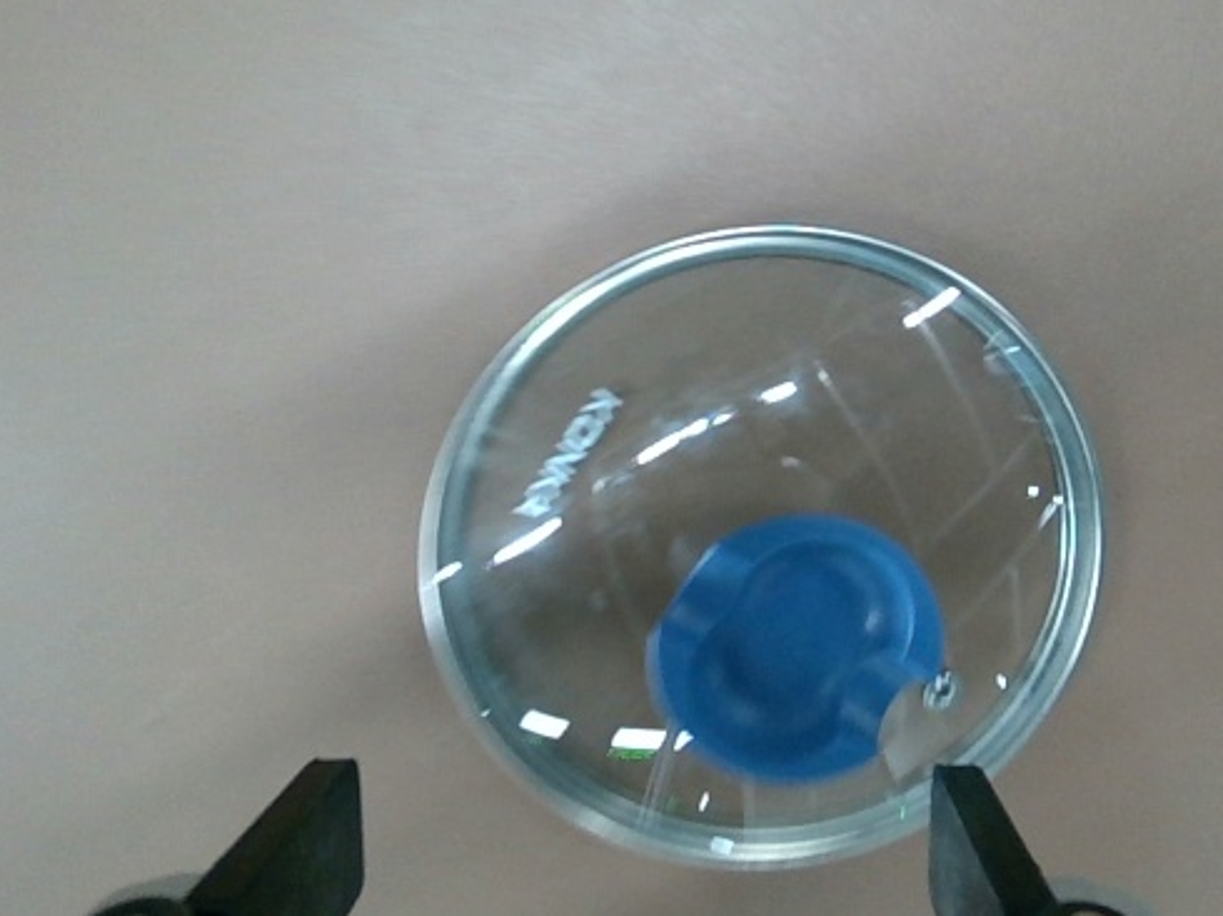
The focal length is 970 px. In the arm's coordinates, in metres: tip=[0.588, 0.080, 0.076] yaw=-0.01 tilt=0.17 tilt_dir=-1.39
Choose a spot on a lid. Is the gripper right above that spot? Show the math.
Lid: at (662, 637)
Spot straight below the gripper: (656, 657)
Gap right in the picture ~ 0.001 m
Gap up in the picture ~ 0.004 m
Picture right, in the arm's axes = (cos(yaw), sin(yaw)) = (cos(-0.01), sin(-0.01)) = (1.000, -0.010)
Picture up, in the arm's axes = (-sin(yaw), cos(yaw)) = (0.010, 1.000)
Move = gap right * picture right + gap up * picture up = 0.001 * (1.000, -0.010) + 0.004 * (0.010, 1.000) = (0.001, 0.004) m
Target = tip + move = (0.588, 0.080) + (0.001, 0.004) = (0.589, 0.084) m
Length of the move = sqrt(0.001**2 + 0.004**2) = 0.004 m
Lined up (within 0.02 m)? 0.004 < 0.02, so yes
